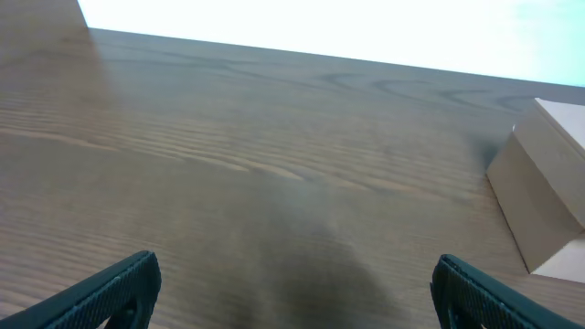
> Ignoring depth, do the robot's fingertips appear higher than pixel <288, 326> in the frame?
yes
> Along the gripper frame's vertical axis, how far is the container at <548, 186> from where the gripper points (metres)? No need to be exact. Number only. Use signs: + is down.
0.05
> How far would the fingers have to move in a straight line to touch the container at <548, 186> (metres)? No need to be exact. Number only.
0.26
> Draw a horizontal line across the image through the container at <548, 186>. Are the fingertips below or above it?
below
